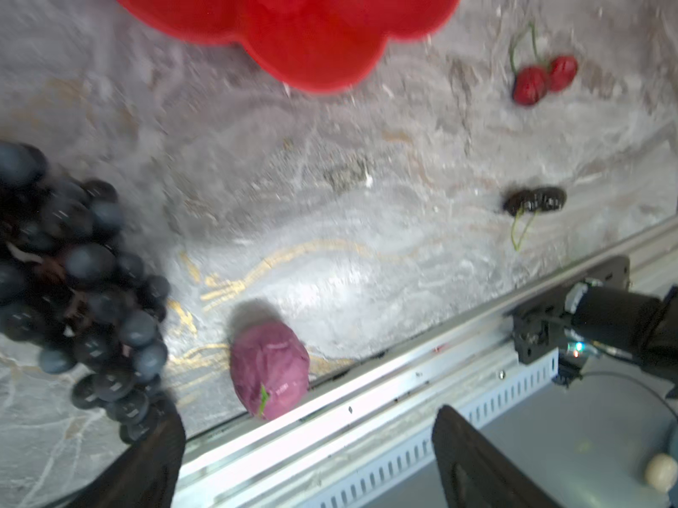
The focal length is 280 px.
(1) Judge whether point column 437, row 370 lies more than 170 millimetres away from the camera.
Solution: Yep
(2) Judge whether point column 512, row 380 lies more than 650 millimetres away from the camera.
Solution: Nope
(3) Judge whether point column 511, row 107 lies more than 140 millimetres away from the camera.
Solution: Yep
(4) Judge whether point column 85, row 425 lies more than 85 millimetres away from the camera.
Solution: Yep
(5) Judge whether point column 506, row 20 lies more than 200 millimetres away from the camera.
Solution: Yep
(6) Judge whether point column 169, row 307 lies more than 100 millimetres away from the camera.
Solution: Yep
